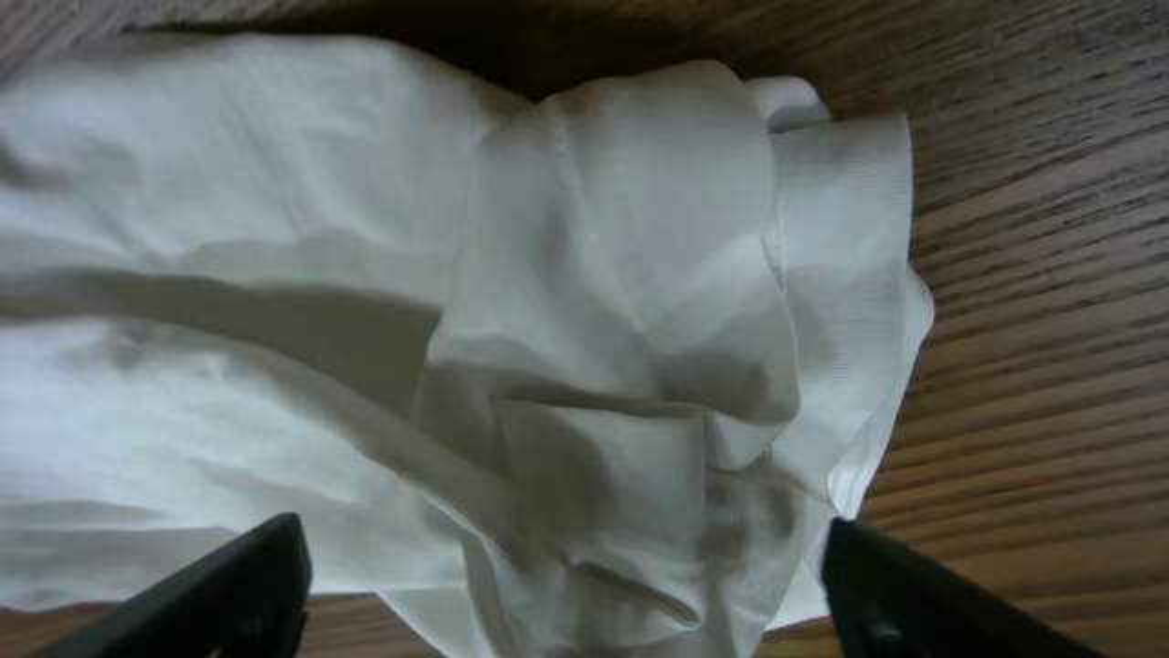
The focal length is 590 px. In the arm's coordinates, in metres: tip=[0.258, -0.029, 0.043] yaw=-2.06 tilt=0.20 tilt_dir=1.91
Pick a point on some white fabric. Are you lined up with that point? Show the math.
White fabric: pixel (411, 307)
Where the gripper would land: (598, 429)
Gap right in the picture: about -0.043 m
Gap up in the picture: about 0.013 m
Picture right, in the arm's axes = (cos(yaw), sin(yaw)) = (cos(-2.06), sin(-2.06)) = (-0.470, -0.883)
Picture up, in the arm's axes = (-sin(yaw), cos(yaw)) = (0.883, -0.470)
Move = gap right * picture right + gap up * picture up = -0.043 * (-0.470, -0.883) + 0.013 * (0.883, -0.470) = (0.032, 0.032) m
Goal = tip + move = (0.258, -0.029) + (0.032, 0.032) = (0.290, 0.003) m
Distance to move = sqrt(0.032^2 + 0.032^2) = 0.045 m
Lined up (within 0.02 m)? 0.045 >= 0.02, so no
